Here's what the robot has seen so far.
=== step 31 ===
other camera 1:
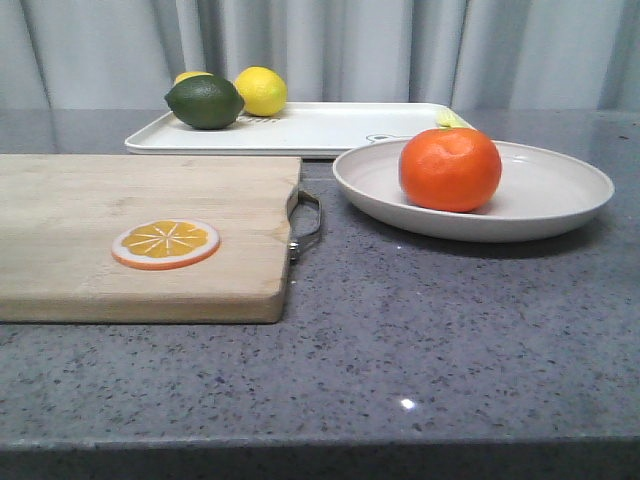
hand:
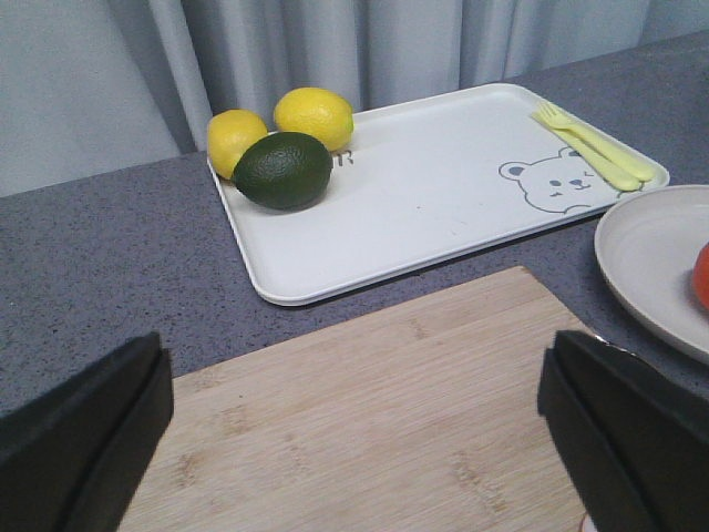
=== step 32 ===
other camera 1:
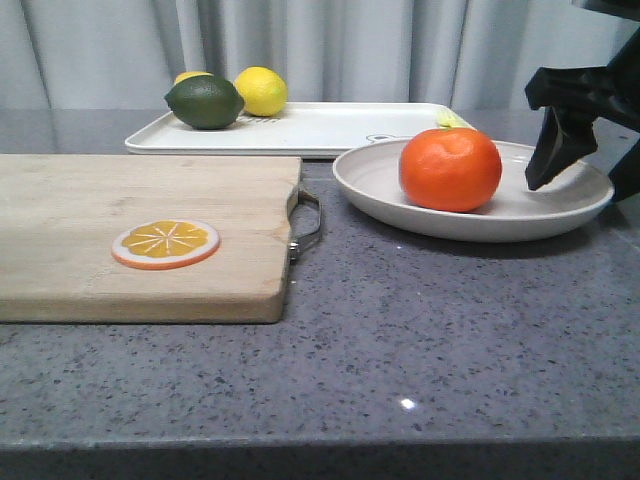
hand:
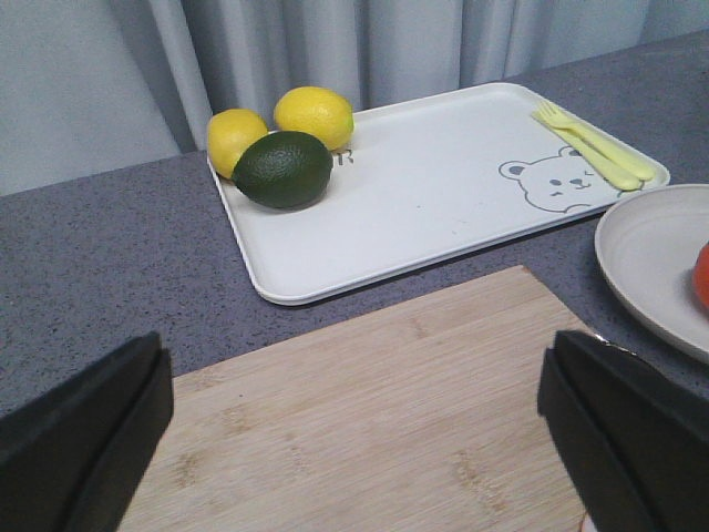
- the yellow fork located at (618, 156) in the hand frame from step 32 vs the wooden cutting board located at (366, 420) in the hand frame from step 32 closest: The wooden cutting board
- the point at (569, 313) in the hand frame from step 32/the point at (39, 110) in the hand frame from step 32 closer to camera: The point at (569, 313) in the hand frame from step 32
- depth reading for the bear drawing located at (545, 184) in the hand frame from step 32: 0.496 metres
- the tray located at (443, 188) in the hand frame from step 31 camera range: 0.499 metres
